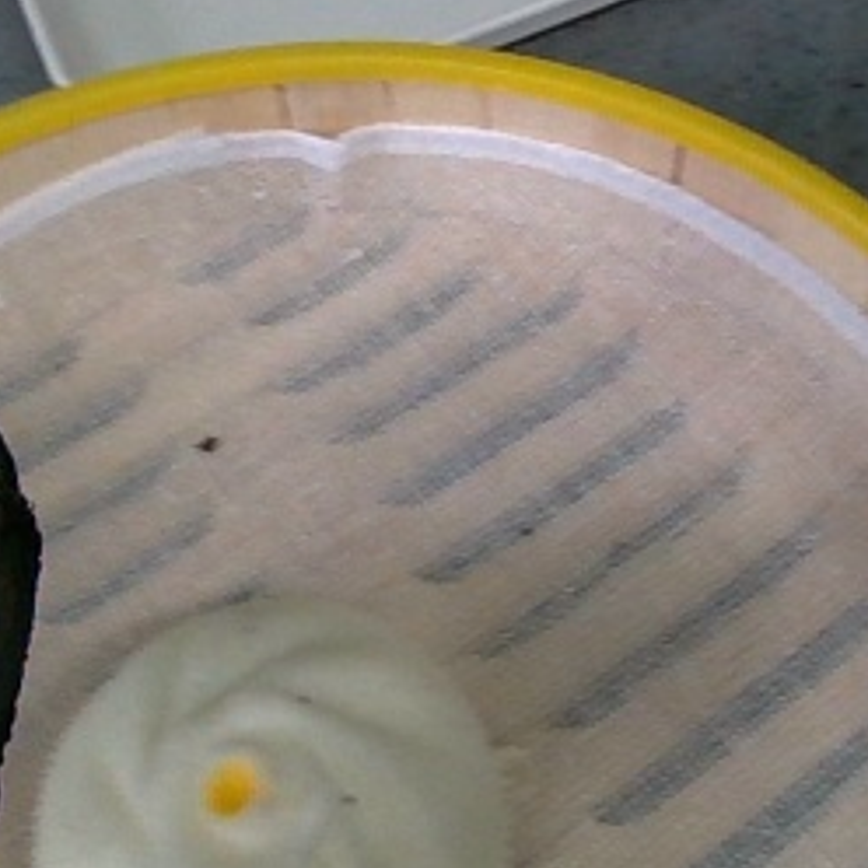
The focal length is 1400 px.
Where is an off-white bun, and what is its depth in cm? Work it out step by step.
Location: (274, 831)
Endpoints: (40, 824), (505, 824)
Apparent span = 505 - 40 = 465 px
Physical span: about 5.5 cm
Depth = focal length * physical span / apparent span = 1400 * 5.5 / 465 = 16.6 cm
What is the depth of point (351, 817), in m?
0.15
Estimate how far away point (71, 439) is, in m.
0.22
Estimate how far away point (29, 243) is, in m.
0.23
